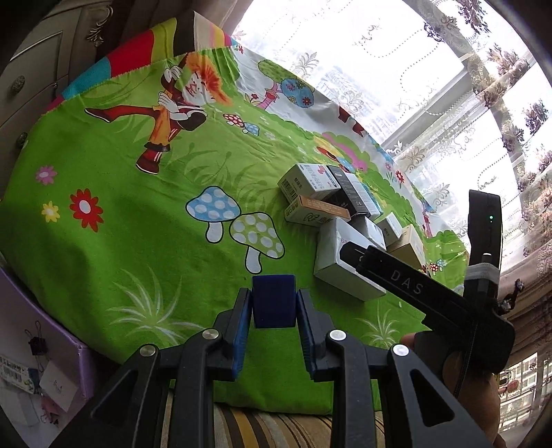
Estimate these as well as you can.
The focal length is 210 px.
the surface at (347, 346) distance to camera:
65mm
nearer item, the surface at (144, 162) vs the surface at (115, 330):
the surface at (115, 330)
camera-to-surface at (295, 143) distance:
348mm
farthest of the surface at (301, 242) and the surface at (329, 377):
the surface at (301, 242)
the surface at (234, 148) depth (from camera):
252mm
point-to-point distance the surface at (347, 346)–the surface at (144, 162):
215mm
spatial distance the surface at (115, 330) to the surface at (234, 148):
236mm
